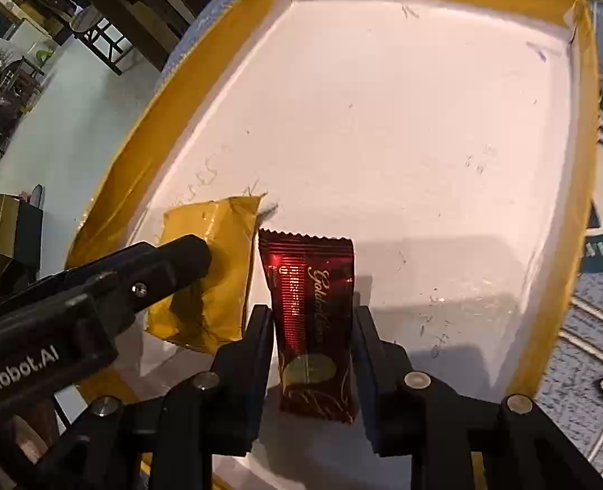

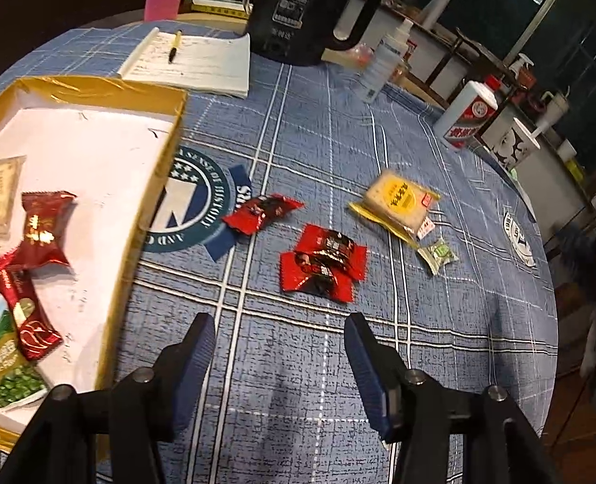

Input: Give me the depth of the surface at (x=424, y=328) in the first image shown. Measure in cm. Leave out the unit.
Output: 13.4
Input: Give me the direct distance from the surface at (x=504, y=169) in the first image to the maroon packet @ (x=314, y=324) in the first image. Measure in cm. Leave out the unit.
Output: 11.2
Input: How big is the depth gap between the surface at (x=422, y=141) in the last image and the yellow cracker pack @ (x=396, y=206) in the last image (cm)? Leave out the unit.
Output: 17.9
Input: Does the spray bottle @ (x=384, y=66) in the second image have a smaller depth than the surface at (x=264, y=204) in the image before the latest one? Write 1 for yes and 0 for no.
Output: 0
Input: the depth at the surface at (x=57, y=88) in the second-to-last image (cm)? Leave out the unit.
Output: 261.1
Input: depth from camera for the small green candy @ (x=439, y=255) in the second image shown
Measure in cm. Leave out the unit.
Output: 29.5
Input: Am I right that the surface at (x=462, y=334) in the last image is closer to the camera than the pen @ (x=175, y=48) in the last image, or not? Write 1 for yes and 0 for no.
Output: 1
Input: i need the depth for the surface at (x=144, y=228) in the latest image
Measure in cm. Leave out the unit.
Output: 18.4
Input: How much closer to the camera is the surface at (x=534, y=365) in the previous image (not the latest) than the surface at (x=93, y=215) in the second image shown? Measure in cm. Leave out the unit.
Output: 10.0
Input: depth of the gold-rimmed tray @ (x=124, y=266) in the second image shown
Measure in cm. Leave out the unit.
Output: 14.5
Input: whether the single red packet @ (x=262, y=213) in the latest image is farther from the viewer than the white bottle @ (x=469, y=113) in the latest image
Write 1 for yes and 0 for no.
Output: 0
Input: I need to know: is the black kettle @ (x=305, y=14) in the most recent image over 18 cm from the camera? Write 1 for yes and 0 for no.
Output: 1
